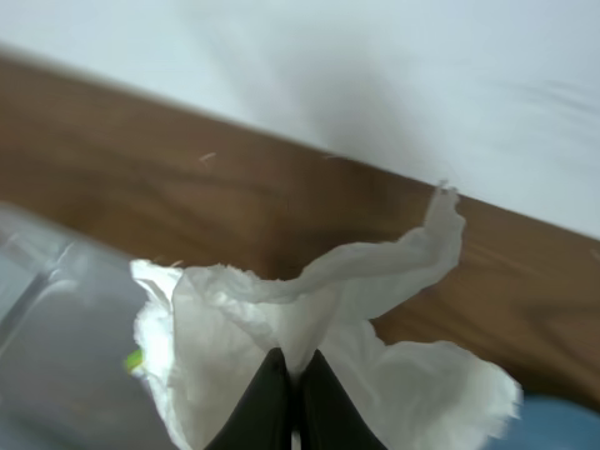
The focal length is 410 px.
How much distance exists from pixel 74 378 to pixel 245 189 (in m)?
0.223

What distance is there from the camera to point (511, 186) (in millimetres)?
394

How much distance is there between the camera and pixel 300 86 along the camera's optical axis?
14.69 inches

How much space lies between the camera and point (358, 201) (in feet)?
1.365

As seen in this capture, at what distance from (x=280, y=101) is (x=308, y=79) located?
0.146 feet

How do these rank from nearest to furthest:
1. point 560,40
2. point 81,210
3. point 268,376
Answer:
1. point 268,376
2. point 560,40
3. point 81,210

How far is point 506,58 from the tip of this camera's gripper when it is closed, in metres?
0.291

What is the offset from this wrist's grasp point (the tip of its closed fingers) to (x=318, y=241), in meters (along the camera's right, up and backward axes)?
(0.020, 0.018, -0.297)

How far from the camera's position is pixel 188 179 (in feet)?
1.353

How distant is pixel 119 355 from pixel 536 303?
14.77 inches

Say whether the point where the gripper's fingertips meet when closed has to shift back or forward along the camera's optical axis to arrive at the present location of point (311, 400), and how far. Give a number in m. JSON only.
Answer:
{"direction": "back", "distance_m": 0.028}

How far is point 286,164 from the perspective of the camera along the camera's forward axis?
0.430m

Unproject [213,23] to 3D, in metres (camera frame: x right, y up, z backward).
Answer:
(-0.074, 0.173, -0.344)

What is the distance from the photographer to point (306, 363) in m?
0.082

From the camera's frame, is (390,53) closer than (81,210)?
Yes

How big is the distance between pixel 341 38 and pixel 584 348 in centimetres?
34.2

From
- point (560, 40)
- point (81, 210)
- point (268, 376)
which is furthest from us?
point (81, 210)

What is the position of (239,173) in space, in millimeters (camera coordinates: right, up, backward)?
(-63, 54, -420)

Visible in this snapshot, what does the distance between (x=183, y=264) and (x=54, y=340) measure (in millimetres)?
121

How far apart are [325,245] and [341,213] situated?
40mm

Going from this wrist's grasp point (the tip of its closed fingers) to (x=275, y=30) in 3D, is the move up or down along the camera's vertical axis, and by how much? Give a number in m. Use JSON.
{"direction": "up", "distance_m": 0.193}

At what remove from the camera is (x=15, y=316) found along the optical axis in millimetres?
335

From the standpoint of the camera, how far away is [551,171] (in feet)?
1.193

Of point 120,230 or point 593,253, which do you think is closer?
point 120,230

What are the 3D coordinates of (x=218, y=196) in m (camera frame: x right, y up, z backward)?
(-0.082, 0.028, -0.406)

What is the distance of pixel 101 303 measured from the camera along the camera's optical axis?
13.67 inches

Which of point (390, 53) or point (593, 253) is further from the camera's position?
point (593, 253)
